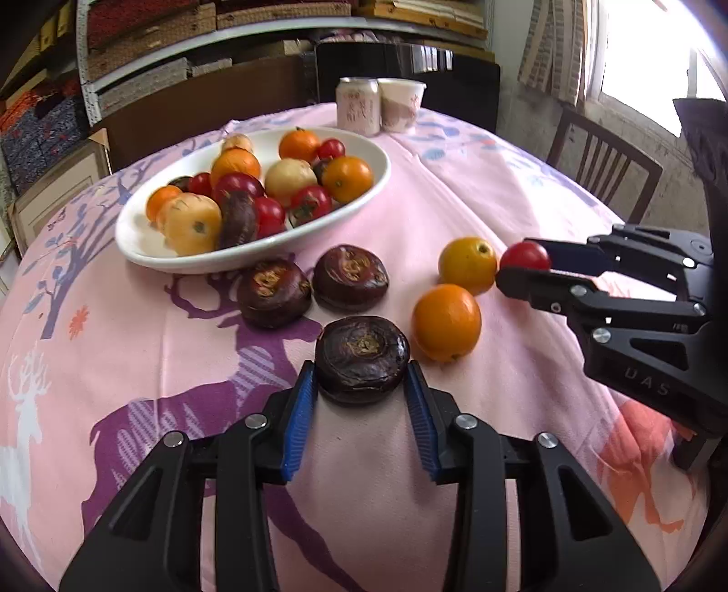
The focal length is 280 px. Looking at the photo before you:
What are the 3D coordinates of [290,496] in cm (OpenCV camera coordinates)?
(-2.9, 8.2, 9.4)

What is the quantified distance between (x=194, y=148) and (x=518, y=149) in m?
0.517

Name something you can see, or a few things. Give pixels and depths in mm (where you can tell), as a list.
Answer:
- white bowl (137, 248)
- drink can (358, 106): 317 mm
- wooden chair (601, 160)
- dark brown water chestnut (363, 353)
- paper cup (401, 104): 328 mm

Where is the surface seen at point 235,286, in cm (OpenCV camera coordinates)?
(-7.9, -0.9, 16.4)

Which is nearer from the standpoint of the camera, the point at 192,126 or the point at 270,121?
the point at 270,121

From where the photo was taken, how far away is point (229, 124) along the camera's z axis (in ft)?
1.389

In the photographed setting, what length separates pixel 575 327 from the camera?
0.089 metres

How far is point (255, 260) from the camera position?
0.153 metres

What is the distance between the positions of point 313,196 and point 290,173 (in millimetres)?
34

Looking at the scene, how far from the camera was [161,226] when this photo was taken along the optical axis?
0.552 feet

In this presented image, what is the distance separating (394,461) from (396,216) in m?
0.178

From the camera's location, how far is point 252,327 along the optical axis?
0.147m

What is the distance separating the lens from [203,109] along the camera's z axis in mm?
736

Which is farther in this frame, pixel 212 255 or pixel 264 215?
pixel 264 215

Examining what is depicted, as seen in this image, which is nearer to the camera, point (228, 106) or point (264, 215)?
point (264, 215)

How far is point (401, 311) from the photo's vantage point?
0.513 ft

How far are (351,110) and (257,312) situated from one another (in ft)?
1.080

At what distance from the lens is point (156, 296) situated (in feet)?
0.519
